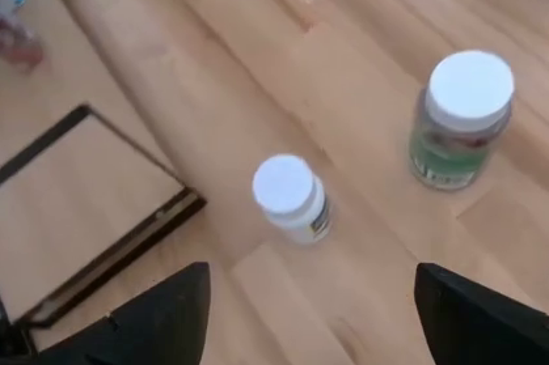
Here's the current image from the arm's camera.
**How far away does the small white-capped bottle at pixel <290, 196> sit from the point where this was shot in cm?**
29.4 centimeters

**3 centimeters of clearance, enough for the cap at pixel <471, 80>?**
No

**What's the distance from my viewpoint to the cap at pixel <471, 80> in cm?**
26.6 centimeters

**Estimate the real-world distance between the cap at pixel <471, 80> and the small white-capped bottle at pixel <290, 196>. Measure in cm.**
13.6 centimeters

